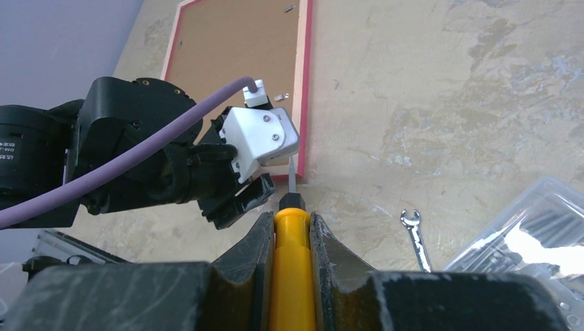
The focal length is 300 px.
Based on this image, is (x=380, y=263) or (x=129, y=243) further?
(x=129, y=243)

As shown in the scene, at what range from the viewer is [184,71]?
599 mm

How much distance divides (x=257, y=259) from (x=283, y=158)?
0.185 m

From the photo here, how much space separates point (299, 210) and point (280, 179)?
289 mm

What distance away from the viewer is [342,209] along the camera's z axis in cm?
37.3

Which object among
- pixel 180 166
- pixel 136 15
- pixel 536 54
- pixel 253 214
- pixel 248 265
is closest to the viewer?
pixel 248 265

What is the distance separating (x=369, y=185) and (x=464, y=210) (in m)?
0.106

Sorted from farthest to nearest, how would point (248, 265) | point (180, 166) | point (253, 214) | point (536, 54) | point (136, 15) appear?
1. point (136, 15)
2. point (253, 214)
3. point (536, 54)
4. point (180, 166)
5. point (248, 265)

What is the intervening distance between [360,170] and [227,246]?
0.220m

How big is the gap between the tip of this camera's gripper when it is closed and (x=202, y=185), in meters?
0.156

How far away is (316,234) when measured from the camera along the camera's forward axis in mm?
111

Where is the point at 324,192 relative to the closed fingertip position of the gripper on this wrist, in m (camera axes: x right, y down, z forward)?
(0.037, 0.003, 0.243)

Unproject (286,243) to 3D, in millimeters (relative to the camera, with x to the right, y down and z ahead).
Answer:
(-4, 28, 116)

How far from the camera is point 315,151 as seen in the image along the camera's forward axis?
416mm

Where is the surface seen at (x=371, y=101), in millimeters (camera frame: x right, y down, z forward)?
(99, -92, 400)

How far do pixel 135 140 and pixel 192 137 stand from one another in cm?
3.7

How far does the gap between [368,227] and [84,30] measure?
794 mm

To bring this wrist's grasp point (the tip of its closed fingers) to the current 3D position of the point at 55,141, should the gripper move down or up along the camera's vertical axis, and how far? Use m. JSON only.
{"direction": "up", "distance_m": 0.047}

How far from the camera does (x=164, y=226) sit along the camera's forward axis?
1.656 feet

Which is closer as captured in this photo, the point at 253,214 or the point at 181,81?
the point at 253,214

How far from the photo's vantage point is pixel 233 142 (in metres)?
0.275

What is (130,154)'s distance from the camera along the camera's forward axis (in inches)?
6.52

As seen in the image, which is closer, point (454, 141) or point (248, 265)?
point (248, 265)

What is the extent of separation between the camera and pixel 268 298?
0.086m

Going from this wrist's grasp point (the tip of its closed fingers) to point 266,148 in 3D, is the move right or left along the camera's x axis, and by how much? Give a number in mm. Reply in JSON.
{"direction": "left", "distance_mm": 25}

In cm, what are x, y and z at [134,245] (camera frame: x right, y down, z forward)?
(-28.8, 13.3, 52.5)

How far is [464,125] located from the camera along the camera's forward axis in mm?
338
